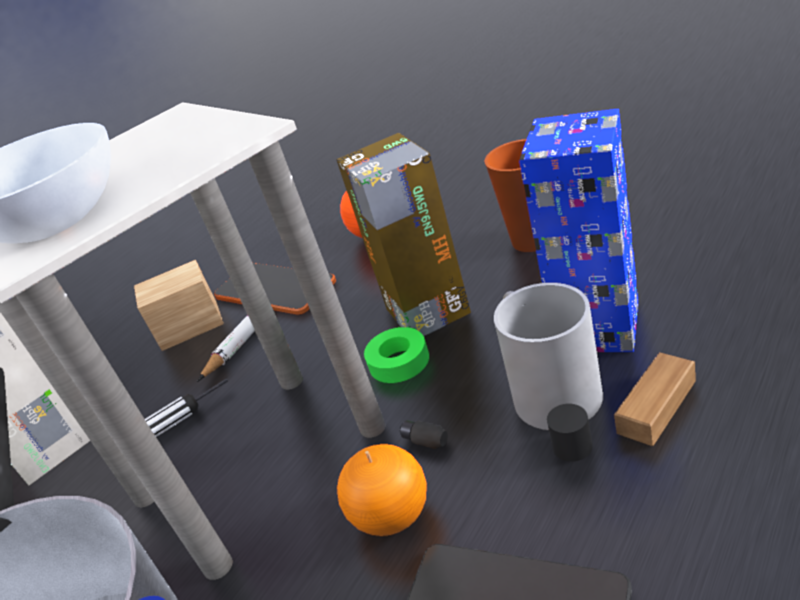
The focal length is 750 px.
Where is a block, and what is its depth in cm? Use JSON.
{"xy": [655, 398], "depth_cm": 58.5}
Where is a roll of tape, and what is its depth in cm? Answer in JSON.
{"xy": [400, 363], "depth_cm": 71.0}
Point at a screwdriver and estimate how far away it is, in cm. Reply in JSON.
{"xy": [176, 411], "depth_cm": 74.7}
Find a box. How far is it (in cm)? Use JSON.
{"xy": [584, 217], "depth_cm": 59.9}
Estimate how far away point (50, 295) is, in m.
0.438
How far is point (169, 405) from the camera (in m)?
0.752
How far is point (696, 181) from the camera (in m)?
0.870
